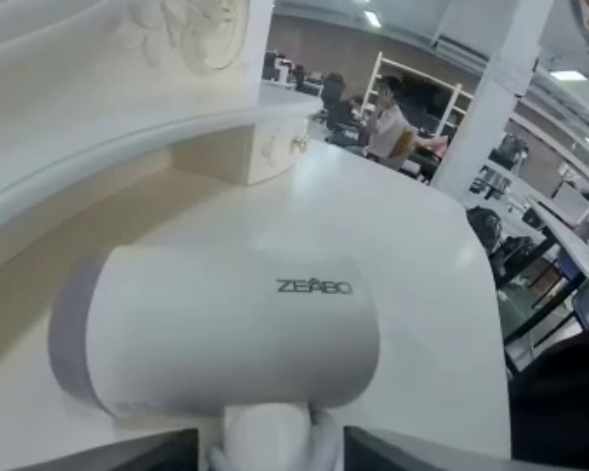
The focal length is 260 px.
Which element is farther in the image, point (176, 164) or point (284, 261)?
point (176, 164)

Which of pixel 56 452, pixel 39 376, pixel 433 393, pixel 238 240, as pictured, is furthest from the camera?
pixel 238 240

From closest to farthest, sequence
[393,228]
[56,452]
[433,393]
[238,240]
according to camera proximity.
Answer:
[56,452] → [433,393] → [238,240] → [393,228]

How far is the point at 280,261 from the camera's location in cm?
9.2

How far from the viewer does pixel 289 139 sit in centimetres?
33.4

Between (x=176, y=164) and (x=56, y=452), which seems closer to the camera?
(x=56, y=452)

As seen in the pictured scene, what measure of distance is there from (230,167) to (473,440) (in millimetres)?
323

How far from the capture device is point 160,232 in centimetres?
21.1

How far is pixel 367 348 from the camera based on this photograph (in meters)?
0.08

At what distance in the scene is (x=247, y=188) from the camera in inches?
11.87

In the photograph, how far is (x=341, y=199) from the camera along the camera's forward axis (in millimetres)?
332

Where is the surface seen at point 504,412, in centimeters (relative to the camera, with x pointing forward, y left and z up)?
(13.0, -15.4, -11.4)

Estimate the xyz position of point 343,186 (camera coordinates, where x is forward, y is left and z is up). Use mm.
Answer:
(367, -66, 68)

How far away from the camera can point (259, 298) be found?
7.9cm

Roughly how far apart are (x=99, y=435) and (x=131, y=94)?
27.2cm

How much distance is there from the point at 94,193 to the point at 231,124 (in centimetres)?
15.7

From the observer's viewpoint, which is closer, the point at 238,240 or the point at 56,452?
the point at 56,452

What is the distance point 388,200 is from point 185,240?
0.908ft

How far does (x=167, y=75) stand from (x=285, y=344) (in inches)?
11.85

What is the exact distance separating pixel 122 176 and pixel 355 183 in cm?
30.2

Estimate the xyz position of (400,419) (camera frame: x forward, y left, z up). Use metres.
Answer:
(0.117, -0.062, -0.099)

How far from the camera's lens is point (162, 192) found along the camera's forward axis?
265 millimetres

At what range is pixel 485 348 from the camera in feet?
0.58
